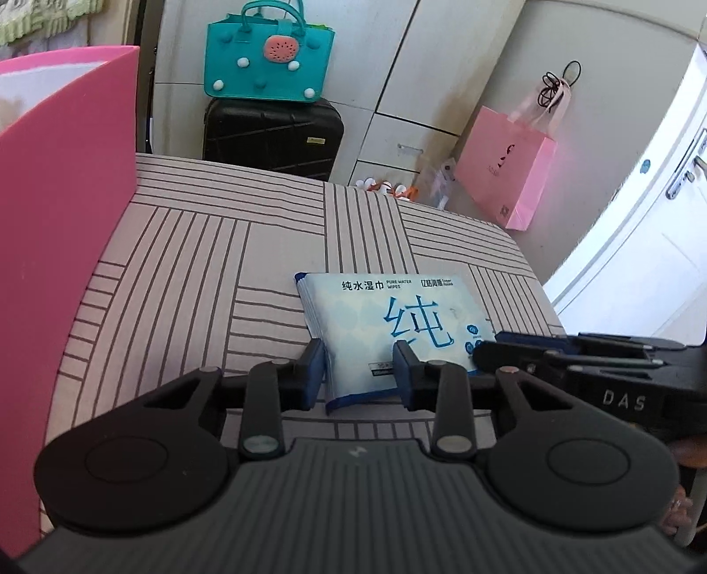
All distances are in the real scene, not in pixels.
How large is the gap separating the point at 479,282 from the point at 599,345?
119 mm

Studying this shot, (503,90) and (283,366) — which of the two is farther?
(503,90)

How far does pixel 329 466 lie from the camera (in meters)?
0.05

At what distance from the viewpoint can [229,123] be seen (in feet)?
2.22

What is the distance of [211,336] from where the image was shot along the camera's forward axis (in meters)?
0.15

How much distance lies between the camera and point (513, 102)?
32.95 inches

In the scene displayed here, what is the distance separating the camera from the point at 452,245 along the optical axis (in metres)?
0.29

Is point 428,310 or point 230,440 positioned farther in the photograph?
point 428,310

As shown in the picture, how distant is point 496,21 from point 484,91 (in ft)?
0.89

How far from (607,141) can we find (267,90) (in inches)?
31.55

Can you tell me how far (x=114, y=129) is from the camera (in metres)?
0.14

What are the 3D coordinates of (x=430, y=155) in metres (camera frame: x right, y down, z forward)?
(0.270, -0.426, 1.130)

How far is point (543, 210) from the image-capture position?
0.72 metres

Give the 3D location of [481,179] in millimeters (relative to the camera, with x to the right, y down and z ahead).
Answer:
(353, -261, 853)

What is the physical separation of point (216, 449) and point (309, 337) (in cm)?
12.2

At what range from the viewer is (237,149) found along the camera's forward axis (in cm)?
72.8

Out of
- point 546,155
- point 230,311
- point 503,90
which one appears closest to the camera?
point 230,311

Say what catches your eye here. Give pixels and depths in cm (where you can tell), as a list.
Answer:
- pink paper bag (508,168): 75.5 cm
- open pink box (66,221)
- striped bed (199,265): 18.3 cm
- teal bag (265,58): 61.8 cm
- black suitcase (274,137): 73.3 cm
